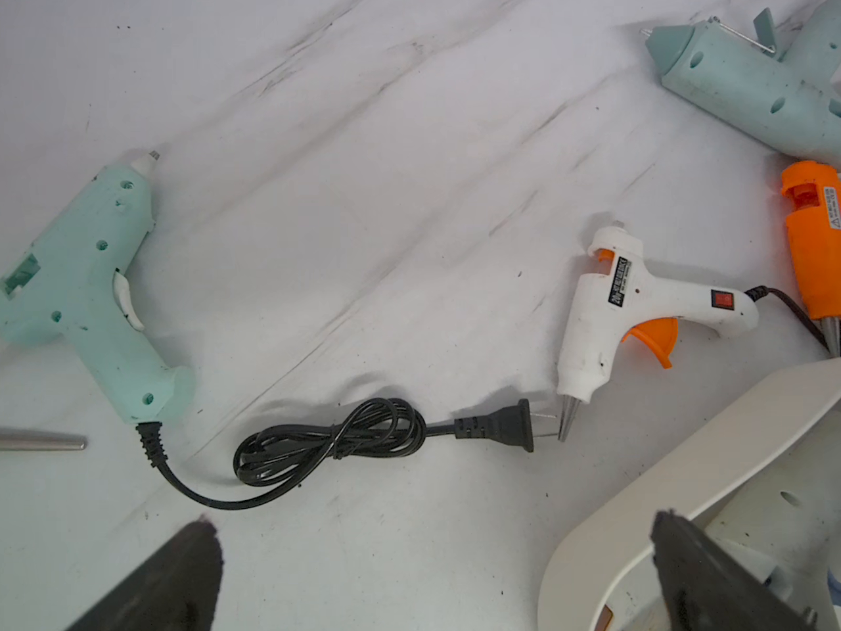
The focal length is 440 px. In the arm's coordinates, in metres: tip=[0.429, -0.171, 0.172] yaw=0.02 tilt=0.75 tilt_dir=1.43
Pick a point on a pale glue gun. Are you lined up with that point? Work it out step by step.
Pale glue gun: pixel (629, 302)
Where the gripper would land, going straight down: (381, 461)
Gap right in the picture ≈ 0.143 m
Gap up in the picture ≈ 0.082 m
Picture right, in the arm's axes = (cos(yaw), sin(yaw)) = (cos(0.02), sin(0.02)) = (1.000, 0.020)
Picture up, in the arm's axes = (-sin(yaw), cos(yaw)) = (-0.020, 1.000)
Move = gap right · picture right + gap up · picture up = 0.143 · (1.000, 0.020) + 0.082 · (-0.020, 1.000) = (0.141, 0.085) m
Goal = tip + move = (0.429, -0.171) + (0.141, 0.085) = (0.570, -0.086) m
Length of the move = √(0.141² + 0.085²) = 0.165 m
Lined up (within 0.02 m)? 0.165 ≥ 0.02, so no
